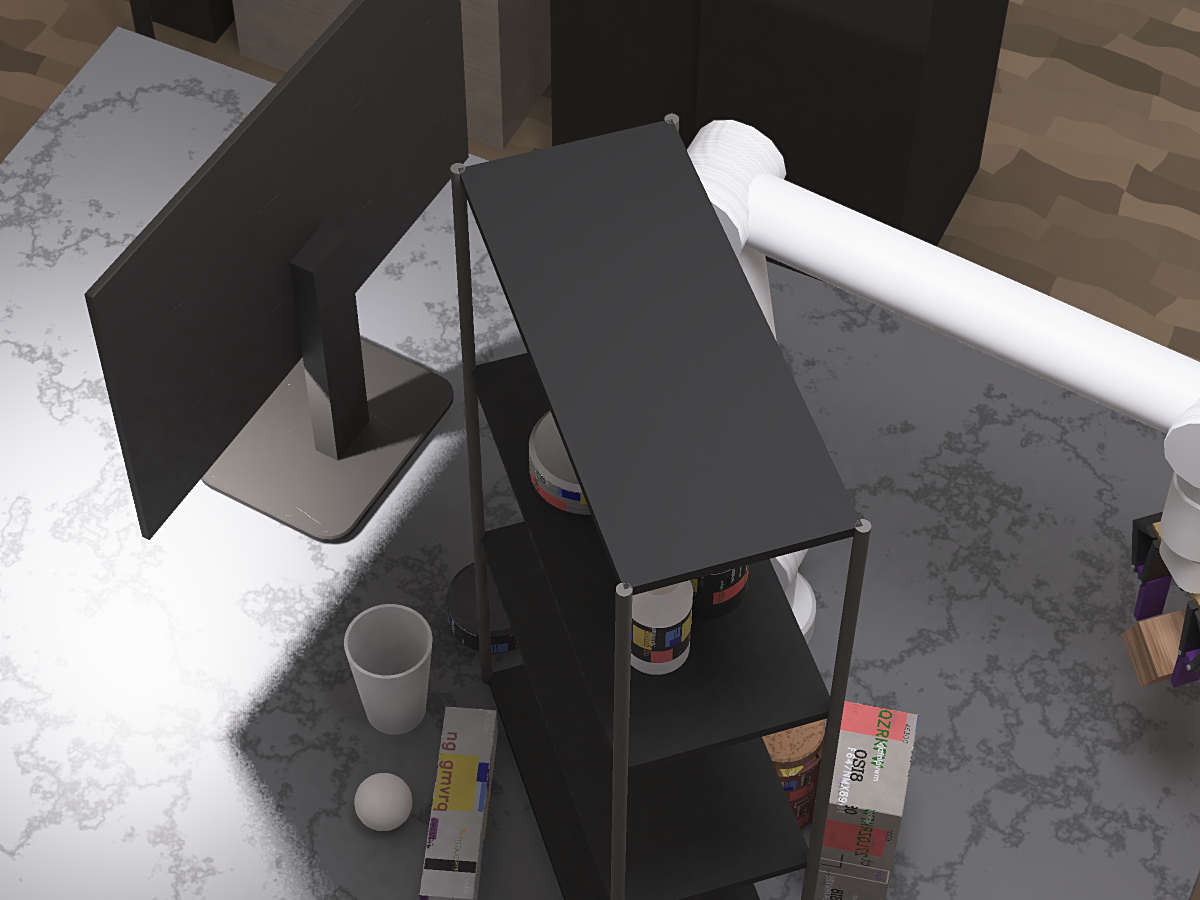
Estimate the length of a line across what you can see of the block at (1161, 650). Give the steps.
True size ≈ 5.0 cm
Opposite edges: (1152, 618), (1170, 678)
Size in the image = √((1170 − 1152)² + (678 − 618)²) = 63 px
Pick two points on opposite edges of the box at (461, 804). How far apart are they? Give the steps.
True size ≈ 4.7 cm
Opposite edges: (433, 801), (487, 808)
Size in the image = √((487 − 433)² + (808 − 801)²) = 54 px
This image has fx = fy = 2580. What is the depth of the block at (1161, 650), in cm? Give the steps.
Distance = focal length × true size ÷ size in the image = 2580 × 5.0 ÷ 63 = 204.8 cm
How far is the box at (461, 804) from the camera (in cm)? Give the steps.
Distance = focal length × true size ÷ size in the image = 2580 × 4.7 ÷ 54 = 224.6 cm
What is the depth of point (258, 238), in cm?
216.7
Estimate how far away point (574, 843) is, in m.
2.201
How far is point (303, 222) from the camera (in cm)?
223.0
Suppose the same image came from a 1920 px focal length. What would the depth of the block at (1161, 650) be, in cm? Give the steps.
Distance = focal length × true size ÷ size in the image = 1920 × 5.0 ÷ 63 = 152.4 cm
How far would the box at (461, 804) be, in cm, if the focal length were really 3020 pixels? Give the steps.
Distance = focal length × true size ÷ size in the image = 3020 × 4.7 ÷ 54 = 262.9 cm
